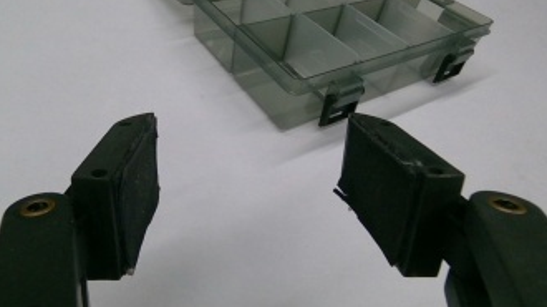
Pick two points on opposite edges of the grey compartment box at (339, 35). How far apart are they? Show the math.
Actual size ≈ 21.8 cm
Opposite edges: (196, 35), (483, 35)
Size in the image = 483 - 196 = 287 px
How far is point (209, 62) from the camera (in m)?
0.27
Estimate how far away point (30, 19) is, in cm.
28.4
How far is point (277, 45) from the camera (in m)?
0.27
